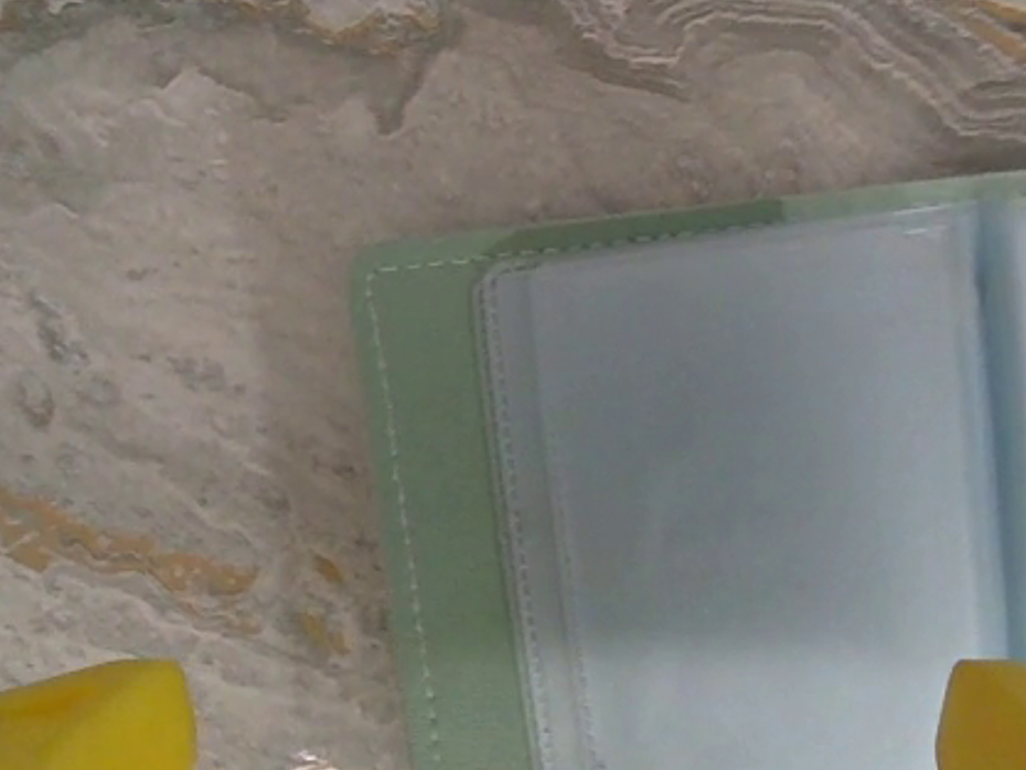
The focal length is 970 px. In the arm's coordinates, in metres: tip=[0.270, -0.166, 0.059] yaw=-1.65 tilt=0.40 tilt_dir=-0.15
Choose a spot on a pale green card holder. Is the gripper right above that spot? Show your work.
Pale green card holder: at (727, 473)
Going straight down, the gripper lands at: (555, 583)
Error right in the picture ≈ 0.024 m
Error up in the picture ≈ 0.016 m
Picture right, in the arm's axes = (cos(yaw), sin(yaw)) = (cos(-1.65), sin(-1.65)) = (-0.079, -0.997)
Picture up, in the arm's axes = (-sin(yaw), cos(yaw)) = (0.997, -0.079)
Move = error right * picture right + error up * picture up = 0.024 * (-0.079, -0.997) + 0.016 * (0.997, -0.079) = (0.014, -0.025) m
Target = tip + move = (0.270, -0.166) + (0.014, -0.025) = (0.284, -0.191) m
Distance to move = sqrt(0.014^2 + (-0.025)^2) = 0.029 m
Lined up (within 0.02 m)? 0.029 >= 0.02, so no
